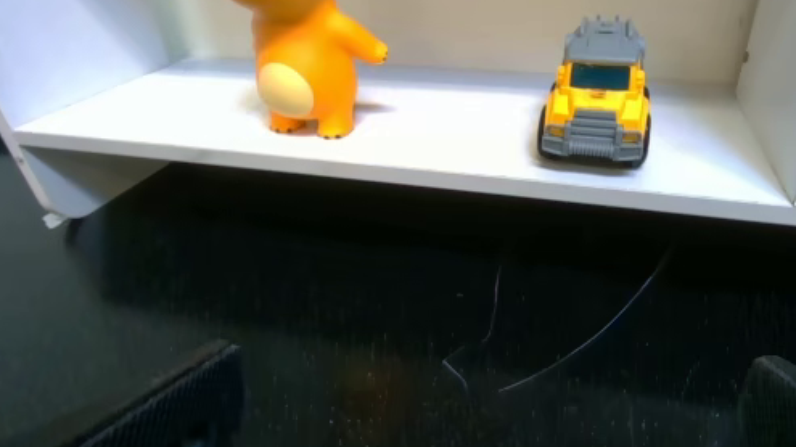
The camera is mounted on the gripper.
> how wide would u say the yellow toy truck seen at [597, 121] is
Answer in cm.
5.2 cm wide.
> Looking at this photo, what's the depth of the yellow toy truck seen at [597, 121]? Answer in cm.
Its depth is about 28.0 cm.
